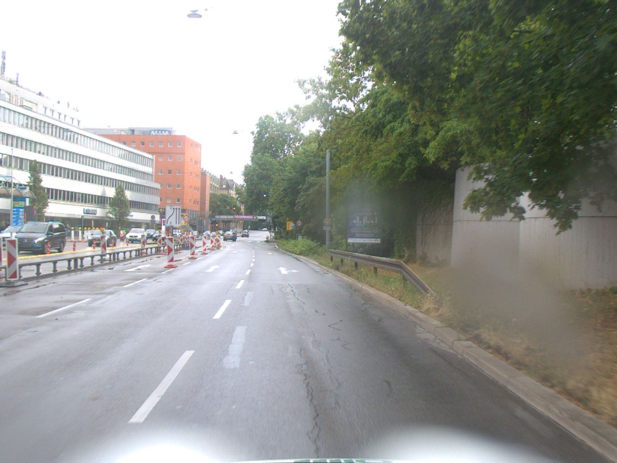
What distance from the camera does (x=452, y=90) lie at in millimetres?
10780

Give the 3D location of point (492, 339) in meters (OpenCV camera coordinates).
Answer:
(2.44, 1.36, 8.24)

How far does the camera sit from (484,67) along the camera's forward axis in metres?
9.04

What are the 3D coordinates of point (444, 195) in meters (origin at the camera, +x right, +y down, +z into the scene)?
(4.65, -1.17, 21.25)

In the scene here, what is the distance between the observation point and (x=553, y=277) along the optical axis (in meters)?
12.5

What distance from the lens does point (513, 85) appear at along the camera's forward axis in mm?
8308

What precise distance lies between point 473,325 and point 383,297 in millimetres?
5256

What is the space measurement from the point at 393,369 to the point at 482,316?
3.56m

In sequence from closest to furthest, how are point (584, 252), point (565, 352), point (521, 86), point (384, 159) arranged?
point (565, 352), point (521, 86), point (584, 252), point (384, 159)

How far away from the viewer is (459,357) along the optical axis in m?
7.89

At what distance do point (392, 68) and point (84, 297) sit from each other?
843cm

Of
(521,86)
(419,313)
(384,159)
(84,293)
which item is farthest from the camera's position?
(384,159)

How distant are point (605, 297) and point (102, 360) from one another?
8.31 metres

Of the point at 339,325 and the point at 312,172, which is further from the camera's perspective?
the point at 312,172

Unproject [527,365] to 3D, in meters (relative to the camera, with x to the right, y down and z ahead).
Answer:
(2.46, 1.43, 6.98)

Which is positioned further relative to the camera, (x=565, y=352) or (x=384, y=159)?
(x=384, y=159)

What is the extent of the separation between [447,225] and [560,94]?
40.5ft

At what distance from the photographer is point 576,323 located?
9.32 meters

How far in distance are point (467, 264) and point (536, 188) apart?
744 centimetres

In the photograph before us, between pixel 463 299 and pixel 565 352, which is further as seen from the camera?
pixel 463 299

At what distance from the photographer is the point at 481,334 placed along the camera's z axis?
8.75 meters

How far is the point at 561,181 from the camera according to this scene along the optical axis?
9.45 m

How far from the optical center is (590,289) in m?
11.7
